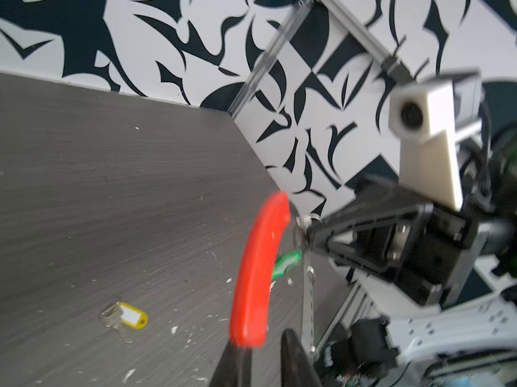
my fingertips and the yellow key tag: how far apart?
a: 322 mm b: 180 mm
a
